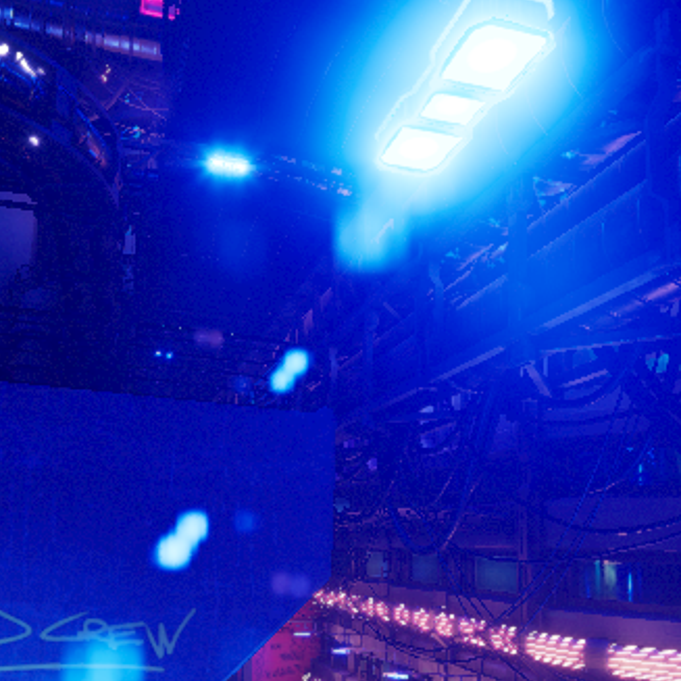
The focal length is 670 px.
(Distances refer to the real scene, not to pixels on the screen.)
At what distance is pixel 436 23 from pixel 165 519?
330 inches

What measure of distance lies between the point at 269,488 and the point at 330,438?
1324mm

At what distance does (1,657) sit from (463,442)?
8.02 m

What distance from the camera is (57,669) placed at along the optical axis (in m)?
8.43

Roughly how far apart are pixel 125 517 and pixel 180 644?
2.07m

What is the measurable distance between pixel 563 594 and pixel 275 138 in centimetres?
1418

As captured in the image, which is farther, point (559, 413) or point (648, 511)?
point (559, 413)

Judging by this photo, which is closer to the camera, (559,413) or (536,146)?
(536,146)

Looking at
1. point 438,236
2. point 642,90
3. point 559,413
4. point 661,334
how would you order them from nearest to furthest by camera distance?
point 661,334 → point 642,90 → point 438,236 → point 559,413

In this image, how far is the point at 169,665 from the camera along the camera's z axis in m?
8.98

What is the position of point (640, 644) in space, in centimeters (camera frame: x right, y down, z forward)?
(724, 756, 1661)

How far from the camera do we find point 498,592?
21530mm

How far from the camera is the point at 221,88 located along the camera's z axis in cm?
1220

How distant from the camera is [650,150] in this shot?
7383mm

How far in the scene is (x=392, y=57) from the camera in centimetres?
1163

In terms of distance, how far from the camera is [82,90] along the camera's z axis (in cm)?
1856

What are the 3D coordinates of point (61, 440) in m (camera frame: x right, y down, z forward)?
(-4.21, 1.51, 9.41)

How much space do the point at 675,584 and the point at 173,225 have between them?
1548cm

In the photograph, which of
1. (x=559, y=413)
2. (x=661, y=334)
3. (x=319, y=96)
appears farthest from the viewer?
(x=559, y=413)

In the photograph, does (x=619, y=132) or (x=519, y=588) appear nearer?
(x=619, y=132)

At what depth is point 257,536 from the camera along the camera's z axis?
1001cm

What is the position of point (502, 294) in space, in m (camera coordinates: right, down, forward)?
(2.16, -0.54, 9.91)

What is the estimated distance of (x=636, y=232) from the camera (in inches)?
304
